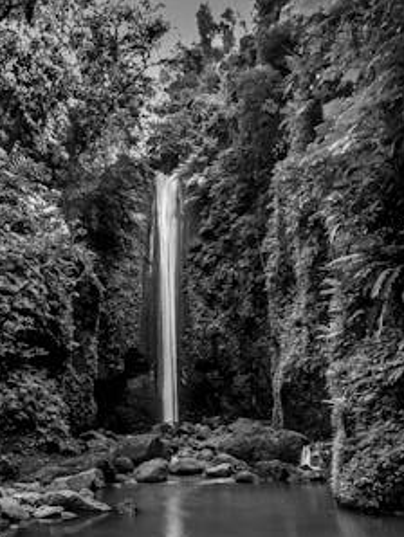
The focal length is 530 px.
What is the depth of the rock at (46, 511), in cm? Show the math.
Endpoints: (32, 512), (64, 512)
Real size ≈ 37.0 cm
Apparent size = 64 − 32 = 32 px
Depth = focal length × real size / apparent size = 530 × 37.0 / 32 = 612.8 cm
